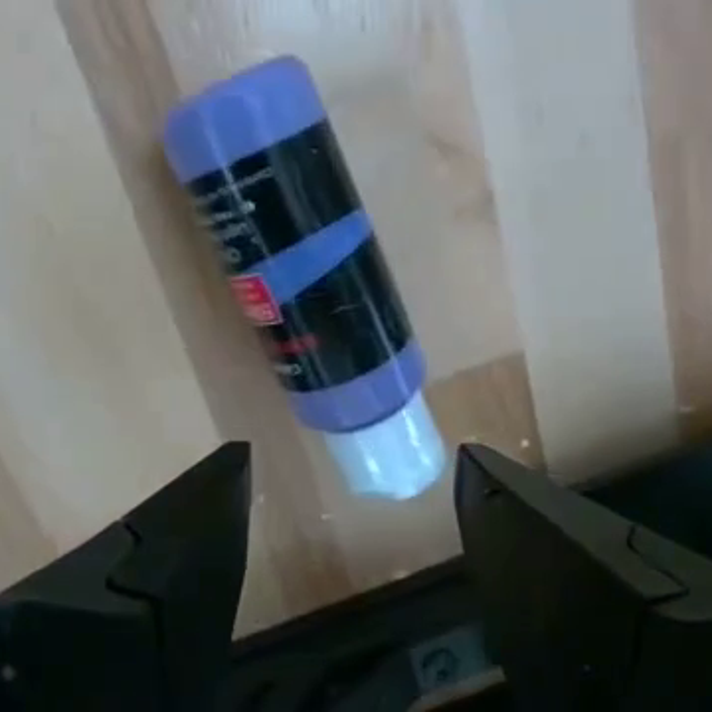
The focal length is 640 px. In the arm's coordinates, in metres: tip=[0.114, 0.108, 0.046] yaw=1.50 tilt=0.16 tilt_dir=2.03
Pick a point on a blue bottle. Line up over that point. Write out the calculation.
Blue bottle: at (295, 258)
Where the gripper would land: (322, 401)
Offset right in the picture ≈ -0.006 m
Offset up in the picture ≈ 0.031 m
Picture right, in the arm's axes = (cos(yaw), sin(yaw)) = (cos(1.50), sin(1.50)) = (0.071, 0.997)
Picture up, in the arm's axes = (-sin(yaw), cos(yaw)) = (-0.997, 0.071)
Move = offset right * picture right + offset up * picture up = -0.006 * (0.071, 0.997) + 0.031 * (-0.997, 0.071) = (-0.031, -0.004) m
Goal = tip + move = (0.114, 0.108) + (-0.031, -0.004) = (0.083, 0.104) m
Length of the move = sqrt((-0.031)^2 + (-0.004)^2) = 0.031 m
Lined up to begin with (within 0.02 m)? 0.031 >= 0.02, so no
